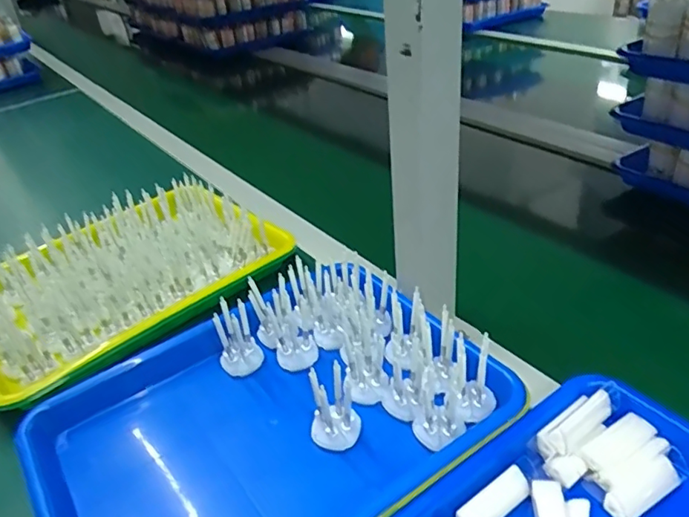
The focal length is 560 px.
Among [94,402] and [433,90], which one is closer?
[433,90]

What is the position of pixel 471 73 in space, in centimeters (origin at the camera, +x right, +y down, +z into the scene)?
(36.3, -52.6, 160.7)

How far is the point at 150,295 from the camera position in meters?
0.60

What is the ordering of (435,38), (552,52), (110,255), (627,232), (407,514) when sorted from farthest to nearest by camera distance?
1. (552,52)
2. (627,232)
3. (110,255)
4. (435,38)
5. (407,514)

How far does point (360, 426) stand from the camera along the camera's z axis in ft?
1.41

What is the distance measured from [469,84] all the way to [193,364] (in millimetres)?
1359

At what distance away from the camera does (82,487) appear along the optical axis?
410mm

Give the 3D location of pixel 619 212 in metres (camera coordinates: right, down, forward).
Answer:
(0.380, -0.063, 0.780)

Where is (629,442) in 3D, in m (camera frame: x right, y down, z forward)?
(0.199, 0.129, 0.395)

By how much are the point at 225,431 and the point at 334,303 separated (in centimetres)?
14.9

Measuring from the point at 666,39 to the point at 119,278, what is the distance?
64.5 centimetres

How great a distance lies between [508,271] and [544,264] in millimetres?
55

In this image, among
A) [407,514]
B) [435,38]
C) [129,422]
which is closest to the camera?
[407,514]

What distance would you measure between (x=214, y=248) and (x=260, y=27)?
107.1 centimetres

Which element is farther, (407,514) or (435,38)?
(435,38)

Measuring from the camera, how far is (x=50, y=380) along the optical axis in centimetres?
48.9

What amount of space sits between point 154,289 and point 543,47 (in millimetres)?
1497

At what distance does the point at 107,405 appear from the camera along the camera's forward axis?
474 mm

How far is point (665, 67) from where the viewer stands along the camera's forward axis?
2.011 ft

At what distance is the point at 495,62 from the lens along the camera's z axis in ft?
5.37

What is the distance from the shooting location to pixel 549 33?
166.7 centimetres

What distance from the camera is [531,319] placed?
80.8cm

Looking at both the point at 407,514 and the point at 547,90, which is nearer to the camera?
the point at 407,514
